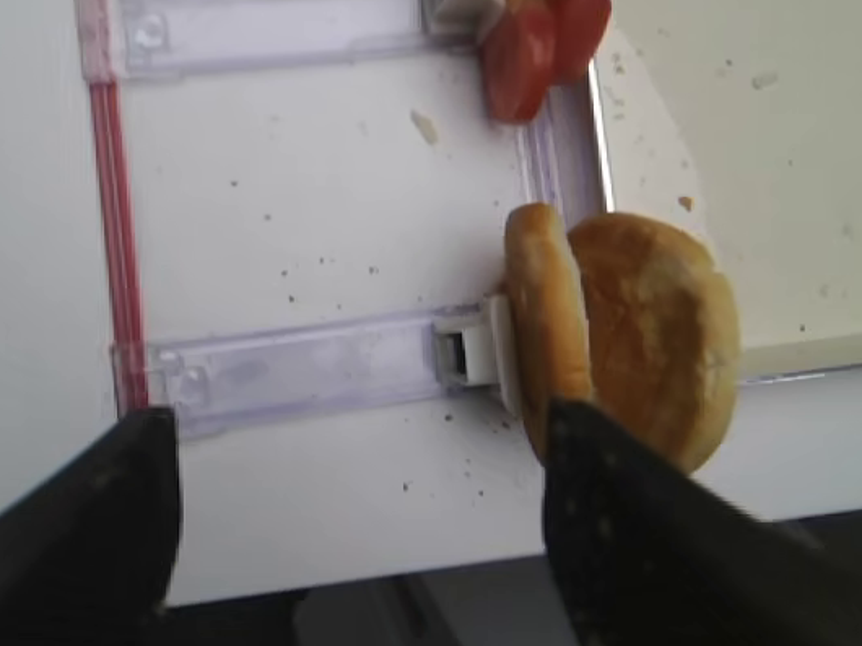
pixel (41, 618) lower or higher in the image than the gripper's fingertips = lower
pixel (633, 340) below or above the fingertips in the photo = above
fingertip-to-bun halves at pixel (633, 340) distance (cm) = 15.8
